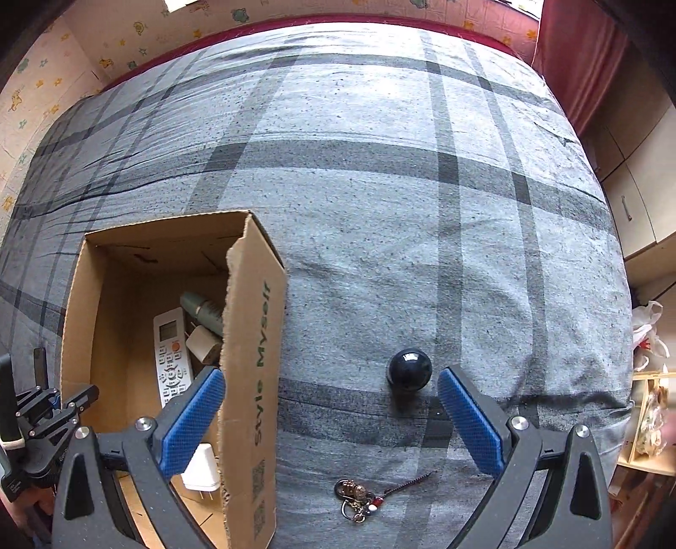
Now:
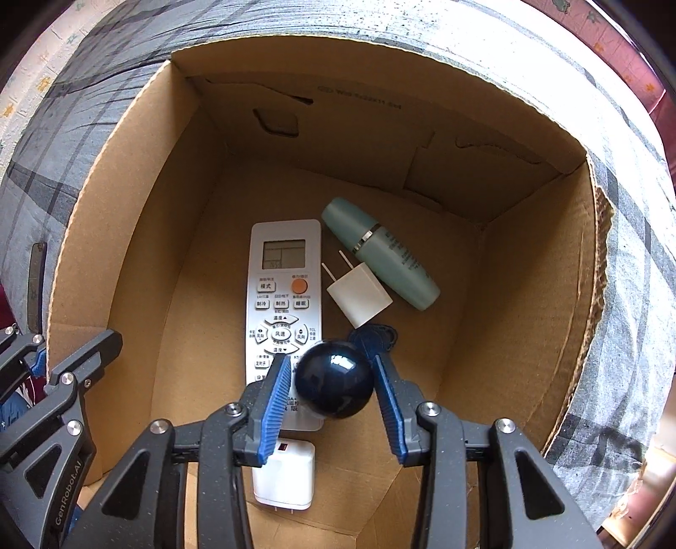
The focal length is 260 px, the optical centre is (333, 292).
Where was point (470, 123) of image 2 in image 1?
[199, 234]
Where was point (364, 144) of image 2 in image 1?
[183, 258]
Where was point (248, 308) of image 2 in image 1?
[157, 364]
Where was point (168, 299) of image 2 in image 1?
[124, 370]
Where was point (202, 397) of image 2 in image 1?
hidden
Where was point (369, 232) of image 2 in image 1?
[198, 307]
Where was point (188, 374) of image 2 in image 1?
[142, 413]
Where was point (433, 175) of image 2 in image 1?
[222, 260]
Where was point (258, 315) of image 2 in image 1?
[161, 367]
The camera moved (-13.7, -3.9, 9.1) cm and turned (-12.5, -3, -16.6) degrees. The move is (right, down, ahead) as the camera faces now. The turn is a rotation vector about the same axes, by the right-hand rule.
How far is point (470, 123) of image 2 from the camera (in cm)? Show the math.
Match in image 1: (199, 234)
Lens distortion: too large to triangulate
Depth by eye: about 8.5 cm
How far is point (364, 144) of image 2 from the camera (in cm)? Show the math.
Match in image 1: (183, 258)
Lens distortion: too large to triangulate
Depth by eye: about 13.2 cm
